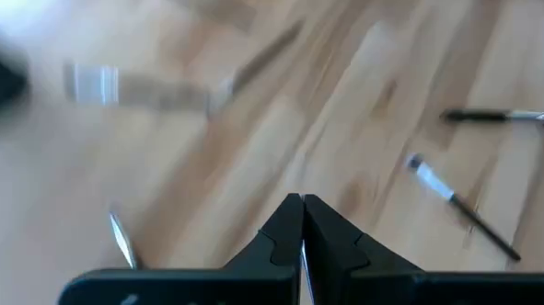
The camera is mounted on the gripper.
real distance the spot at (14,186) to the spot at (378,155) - 31.6 centimetres
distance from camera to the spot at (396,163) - 28.2 centimetres
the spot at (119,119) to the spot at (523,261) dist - 39.2 centimetres
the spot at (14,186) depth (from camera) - 24.6 centimetres
